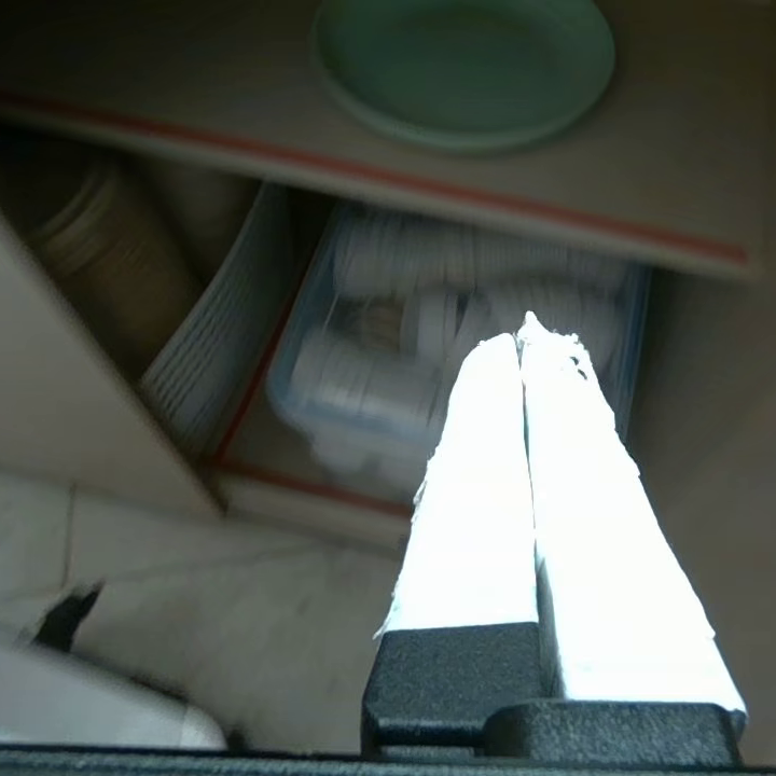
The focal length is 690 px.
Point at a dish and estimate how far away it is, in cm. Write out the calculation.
Location: (466, 66)
Edge pixels: (328, 77), (611, 77)
Size in pixels = 611 - 328 = 283 px
Actual size ~ 18.5 cm
Depth = focal length * actual size / size in pixels = 690 * 18.5 / 283 = 45.1 cm
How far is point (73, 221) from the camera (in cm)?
52.4
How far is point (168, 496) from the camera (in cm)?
71.6
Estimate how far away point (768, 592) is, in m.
0.290
